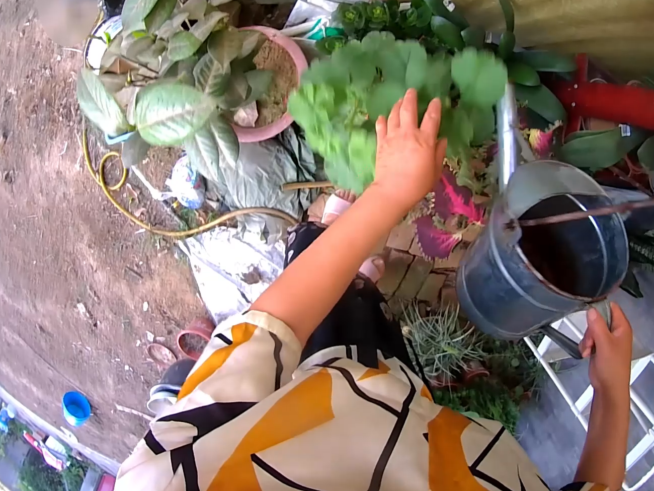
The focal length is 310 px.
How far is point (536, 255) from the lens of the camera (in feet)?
1.565

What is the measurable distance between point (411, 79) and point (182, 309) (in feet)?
5.027

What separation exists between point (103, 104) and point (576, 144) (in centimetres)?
79.1

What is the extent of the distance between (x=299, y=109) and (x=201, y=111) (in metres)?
0.273

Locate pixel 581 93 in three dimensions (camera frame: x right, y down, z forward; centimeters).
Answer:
(65.1, -37.8, 51.6)

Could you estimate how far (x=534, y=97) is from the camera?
575mm

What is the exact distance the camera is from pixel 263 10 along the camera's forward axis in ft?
3.078

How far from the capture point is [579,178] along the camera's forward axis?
326 millimetres

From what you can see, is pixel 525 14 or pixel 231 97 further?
pixel 525 14

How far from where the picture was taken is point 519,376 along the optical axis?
172.9 centimetres

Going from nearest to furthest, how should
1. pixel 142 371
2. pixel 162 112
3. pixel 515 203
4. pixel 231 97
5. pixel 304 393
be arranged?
pixel 162 112 → pixel 304 393 → pixel 515 203 → pixel 231 97 → pixel 142 371

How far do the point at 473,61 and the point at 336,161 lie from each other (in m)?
0.277

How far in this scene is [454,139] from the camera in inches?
17.40

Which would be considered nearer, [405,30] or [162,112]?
[162,112]

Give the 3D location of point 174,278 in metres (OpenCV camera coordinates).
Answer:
(-0.766, 0.177, 1.416)

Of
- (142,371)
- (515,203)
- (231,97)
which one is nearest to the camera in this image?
(515,203)

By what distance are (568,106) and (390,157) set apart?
68.4 centimetres

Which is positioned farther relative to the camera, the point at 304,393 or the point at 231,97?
the point at 231,97

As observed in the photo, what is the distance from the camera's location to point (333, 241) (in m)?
0.362

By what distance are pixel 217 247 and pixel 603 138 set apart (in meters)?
1.433

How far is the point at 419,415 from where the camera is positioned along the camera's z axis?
261mm

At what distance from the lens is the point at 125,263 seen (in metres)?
1.386

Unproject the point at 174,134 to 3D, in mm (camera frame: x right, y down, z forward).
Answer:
(-117, -82, 203)
